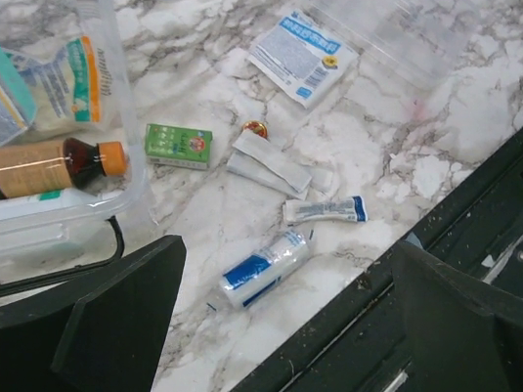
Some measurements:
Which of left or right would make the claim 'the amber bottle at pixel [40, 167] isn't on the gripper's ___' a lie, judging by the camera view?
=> Left.
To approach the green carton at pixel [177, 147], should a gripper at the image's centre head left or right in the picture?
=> Left.
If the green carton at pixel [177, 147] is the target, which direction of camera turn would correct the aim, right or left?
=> Left.
